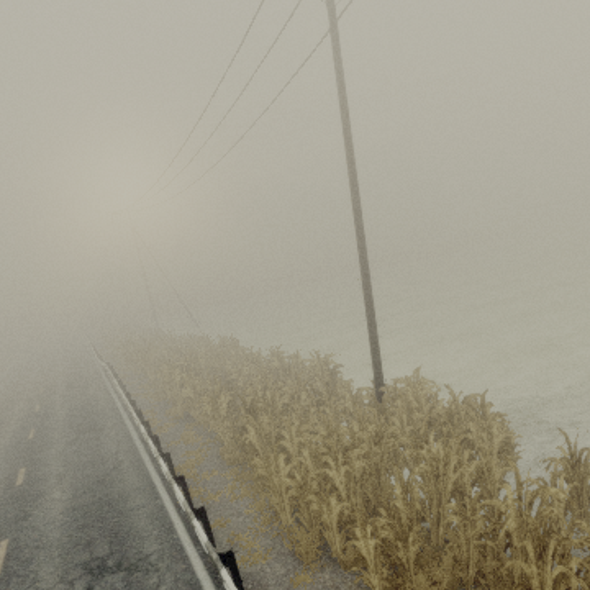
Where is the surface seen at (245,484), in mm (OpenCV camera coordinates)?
(-1250, 4819, 12790)

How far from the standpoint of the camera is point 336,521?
8735 millimetres

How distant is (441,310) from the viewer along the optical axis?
34601 mm

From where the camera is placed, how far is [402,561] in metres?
7.19

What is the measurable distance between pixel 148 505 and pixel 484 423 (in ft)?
26.7

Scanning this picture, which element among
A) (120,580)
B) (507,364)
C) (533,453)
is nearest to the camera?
(120,580)

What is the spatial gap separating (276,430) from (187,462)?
3514 mm

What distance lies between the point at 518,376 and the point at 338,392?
661cm

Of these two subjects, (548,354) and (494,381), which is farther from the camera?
(548,354)

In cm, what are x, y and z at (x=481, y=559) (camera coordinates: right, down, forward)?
(270, 386, 709)

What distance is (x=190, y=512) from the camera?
972 centimetres

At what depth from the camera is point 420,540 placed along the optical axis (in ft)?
24.3

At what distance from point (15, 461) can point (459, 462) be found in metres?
16.3

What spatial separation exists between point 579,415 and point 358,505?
7232 millimetres

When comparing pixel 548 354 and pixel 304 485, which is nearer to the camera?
pixel 304 485

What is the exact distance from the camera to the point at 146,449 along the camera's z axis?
16928 millimetres

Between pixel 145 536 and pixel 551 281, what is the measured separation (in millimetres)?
33368

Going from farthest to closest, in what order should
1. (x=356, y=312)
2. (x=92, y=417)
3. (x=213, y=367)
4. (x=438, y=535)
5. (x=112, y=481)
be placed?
(x=356, y=312) > (x=213, y=367) > (x=92, y=417) > (x=112, y=481) > (x=438, y=535)

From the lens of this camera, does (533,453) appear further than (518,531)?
Yes
